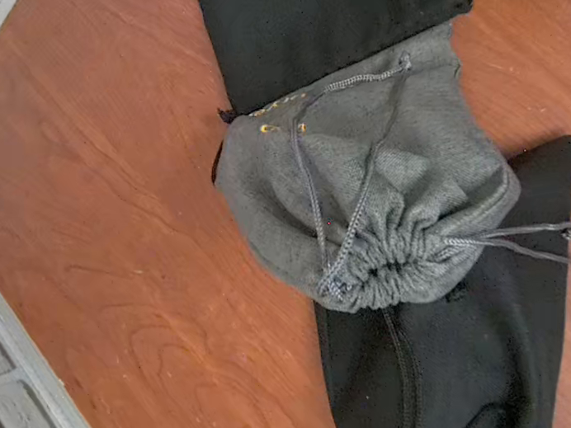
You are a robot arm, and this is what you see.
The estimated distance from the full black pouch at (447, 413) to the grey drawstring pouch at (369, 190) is 5.0 inches.
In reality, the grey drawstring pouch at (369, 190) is 6.8 inches wide.
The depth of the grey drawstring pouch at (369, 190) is 13.1 inches.
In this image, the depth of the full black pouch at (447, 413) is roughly 12.6 inches.
